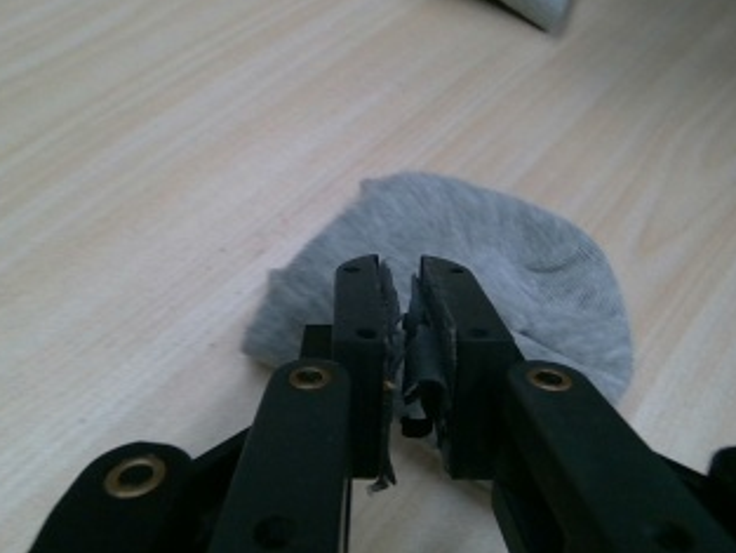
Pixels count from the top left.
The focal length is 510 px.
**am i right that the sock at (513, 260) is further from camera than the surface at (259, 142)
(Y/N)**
N.

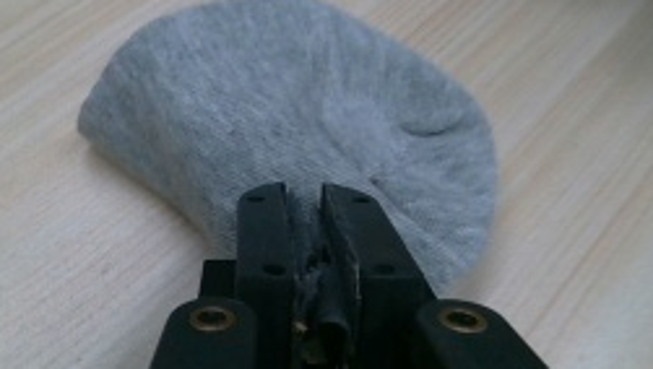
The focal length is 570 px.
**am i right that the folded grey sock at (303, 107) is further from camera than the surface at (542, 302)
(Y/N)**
N.

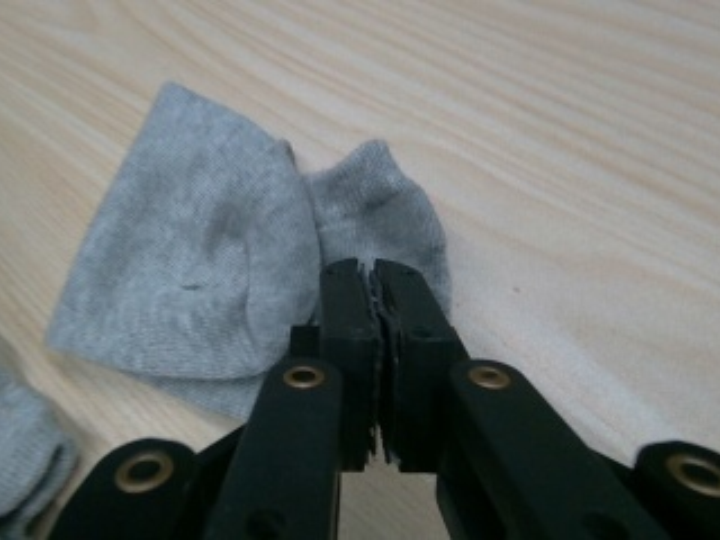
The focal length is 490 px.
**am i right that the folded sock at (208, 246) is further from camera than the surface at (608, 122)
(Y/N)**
N.

